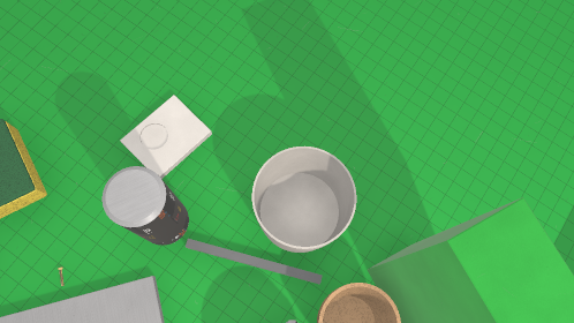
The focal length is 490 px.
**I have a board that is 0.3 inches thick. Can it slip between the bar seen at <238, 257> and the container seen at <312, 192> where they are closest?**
yes

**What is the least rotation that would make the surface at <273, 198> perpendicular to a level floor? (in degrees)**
90

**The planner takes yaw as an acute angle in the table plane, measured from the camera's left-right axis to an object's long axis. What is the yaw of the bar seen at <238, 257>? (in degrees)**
15

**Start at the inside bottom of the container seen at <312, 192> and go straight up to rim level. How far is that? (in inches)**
3.1

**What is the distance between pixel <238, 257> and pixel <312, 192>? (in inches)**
4.4

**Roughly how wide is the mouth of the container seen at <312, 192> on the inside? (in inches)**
3.9

